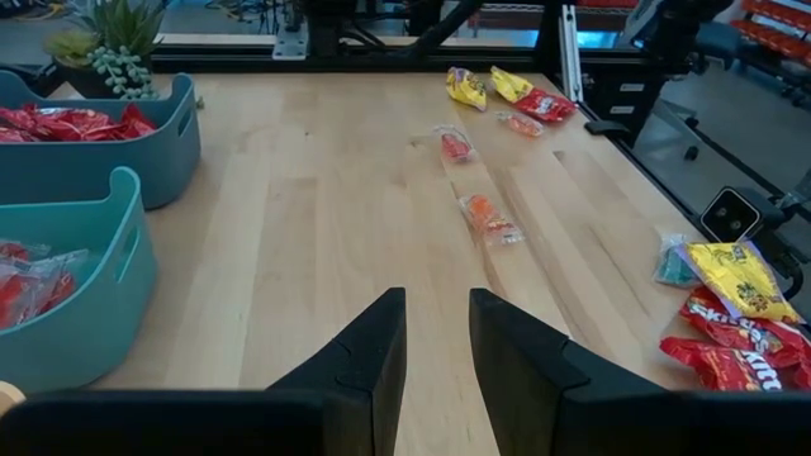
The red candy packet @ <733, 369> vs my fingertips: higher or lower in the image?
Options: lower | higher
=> lower
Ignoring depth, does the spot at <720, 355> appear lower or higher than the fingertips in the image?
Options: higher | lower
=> lower
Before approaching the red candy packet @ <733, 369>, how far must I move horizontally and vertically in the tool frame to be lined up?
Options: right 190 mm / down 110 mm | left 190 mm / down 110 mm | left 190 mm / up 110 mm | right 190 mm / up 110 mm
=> right 190 mm / down 110 mm
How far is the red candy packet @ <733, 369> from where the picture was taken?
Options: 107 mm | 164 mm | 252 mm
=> 252 mm
